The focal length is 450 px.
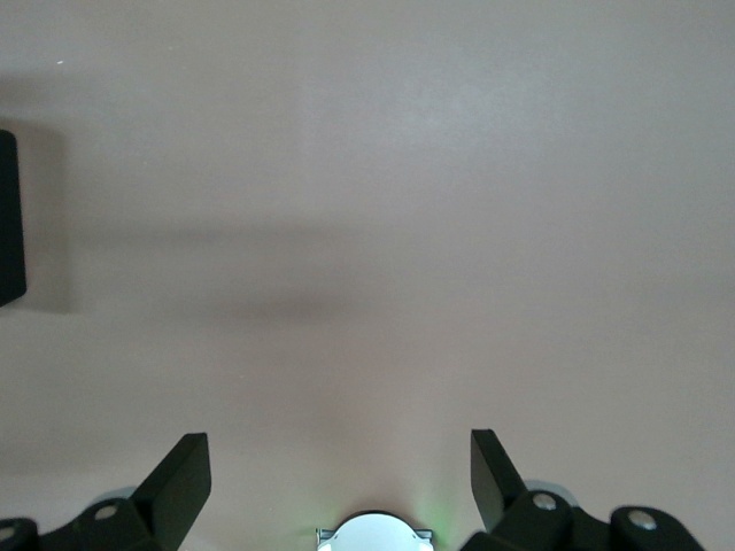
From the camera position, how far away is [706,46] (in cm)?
53.6

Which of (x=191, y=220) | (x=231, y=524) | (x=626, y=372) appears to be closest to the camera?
(x=191, y=220)

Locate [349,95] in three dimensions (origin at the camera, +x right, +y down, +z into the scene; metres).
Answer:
(-0.026, -0.228, 0.556)

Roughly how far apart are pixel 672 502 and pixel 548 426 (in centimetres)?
25.5

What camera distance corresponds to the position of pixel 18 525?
98 mm

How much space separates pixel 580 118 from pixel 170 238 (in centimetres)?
56.2

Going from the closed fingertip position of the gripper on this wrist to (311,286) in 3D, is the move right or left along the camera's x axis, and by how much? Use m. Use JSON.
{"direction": "left", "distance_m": 0.071}

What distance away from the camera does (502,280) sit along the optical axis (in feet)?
2.02

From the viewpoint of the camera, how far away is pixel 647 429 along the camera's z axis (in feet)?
2.21

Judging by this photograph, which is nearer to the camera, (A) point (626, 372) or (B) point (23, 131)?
(B) point (23, 131)

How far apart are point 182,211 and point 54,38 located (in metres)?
0.25

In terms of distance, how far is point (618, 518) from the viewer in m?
0.10

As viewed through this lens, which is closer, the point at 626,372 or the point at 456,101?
the point at 456,101

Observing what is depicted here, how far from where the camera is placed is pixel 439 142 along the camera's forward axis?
1.869 ft

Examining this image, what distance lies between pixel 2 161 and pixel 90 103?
12.6cm

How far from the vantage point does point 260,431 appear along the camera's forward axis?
68.4 cm

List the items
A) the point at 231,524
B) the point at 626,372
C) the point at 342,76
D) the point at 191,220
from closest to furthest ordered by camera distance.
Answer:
the point at 342,76, the point at 191,220, the point at 626,372, the point at 231,524

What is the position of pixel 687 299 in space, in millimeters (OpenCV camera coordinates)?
(446, 31, 619)

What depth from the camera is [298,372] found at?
65.7 cm

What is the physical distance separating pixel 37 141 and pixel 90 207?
0.10 metres

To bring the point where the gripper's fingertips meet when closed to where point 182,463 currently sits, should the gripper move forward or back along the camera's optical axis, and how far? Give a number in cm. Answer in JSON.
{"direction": "back", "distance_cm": 3.6}

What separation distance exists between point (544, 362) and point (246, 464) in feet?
1.60

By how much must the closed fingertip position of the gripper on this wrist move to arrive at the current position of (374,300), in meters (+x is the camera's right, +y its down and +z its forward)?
(0.017, -0.028, 0.462)

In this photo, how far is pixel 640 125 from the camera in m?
0.56

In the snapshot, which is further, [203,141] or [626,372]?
[626,372]

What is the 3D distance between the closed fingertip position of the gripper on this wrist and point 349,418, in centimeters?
53.6

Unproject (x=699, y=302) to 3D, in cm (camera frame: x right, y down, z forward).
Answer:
(46.4, 3.6, 62.0)
